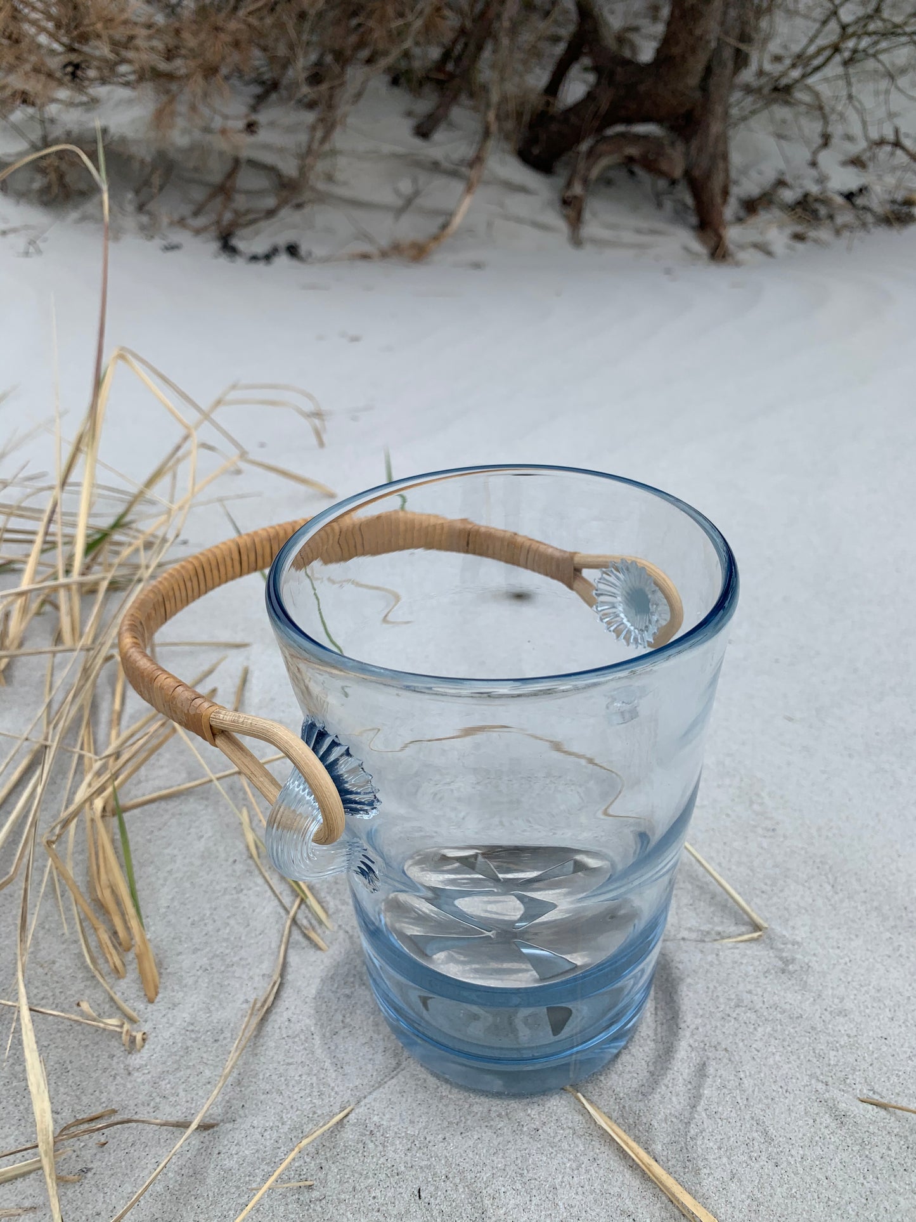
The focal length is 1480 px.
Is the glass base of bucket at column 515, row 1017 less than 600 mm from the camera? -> Yes
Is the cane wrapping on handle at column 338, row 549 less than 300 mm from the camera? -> No
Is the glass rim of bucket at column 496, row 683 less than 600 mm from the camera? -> Yes
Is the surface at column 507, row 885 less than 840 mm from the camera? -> Yes
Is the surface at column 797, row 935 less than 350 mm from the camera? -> No
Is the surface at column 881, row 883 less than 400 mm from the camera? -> No
